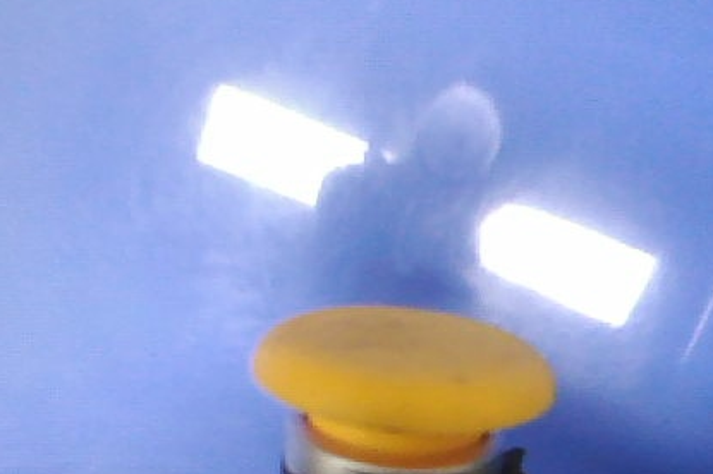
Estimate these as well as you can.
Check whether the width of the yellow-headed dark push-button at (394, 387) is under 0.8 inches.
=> No
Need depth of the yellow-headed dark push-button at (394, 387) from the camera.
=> About 4.0 inches
